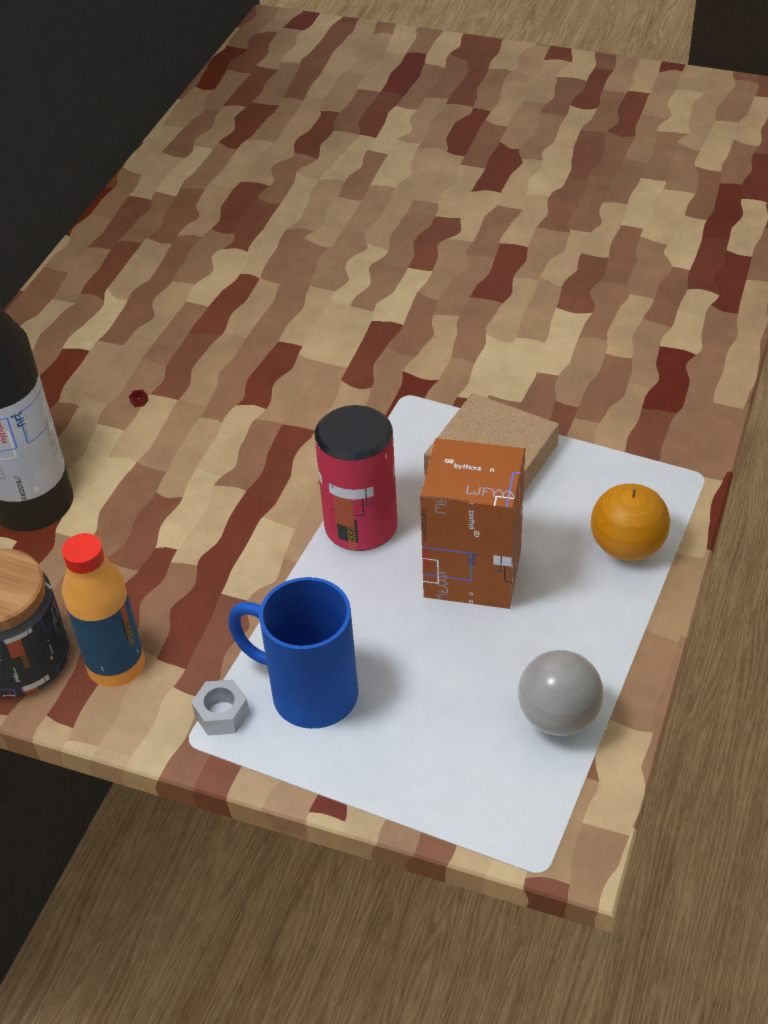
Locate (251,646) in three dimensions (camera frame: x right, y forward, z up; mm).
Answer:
(-107, 1160, -109)

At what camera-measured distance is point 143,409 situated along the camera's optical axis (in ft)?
4.627

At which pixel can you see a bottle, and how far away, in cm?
(100, 613), 111.4 cm

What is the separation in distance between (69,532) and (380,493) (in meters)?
0.296

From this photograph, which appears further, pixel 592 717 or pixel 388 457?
pixel 388 457

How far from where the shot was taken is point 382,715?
1.150 m

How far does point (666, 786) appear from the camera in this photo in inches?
80.43

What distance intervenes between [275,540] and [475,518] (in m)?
0.223

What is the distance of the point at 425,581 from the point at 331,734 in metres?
0.159

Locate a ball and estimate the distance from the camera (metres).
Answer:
(560, 692), 1.085 metres

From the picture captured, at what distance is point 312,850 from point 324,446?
0.965m

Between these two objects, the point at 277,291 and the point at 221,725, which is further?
the point at 277,291

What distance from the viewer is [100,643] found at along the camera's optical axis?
1.140 m

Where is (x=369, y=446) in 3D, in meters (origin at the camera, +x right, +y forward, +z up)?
(-0.012, 1.186, 0.054)

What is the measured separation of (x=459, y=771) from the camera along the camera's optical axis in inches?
43.77

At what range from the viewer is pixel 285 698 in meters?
1.125

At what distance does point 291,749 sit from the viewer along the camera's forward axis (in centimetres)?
113.2

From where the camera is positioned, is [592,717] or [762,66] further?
[762,66]

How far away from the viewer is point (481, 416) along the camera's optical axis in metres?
1.340
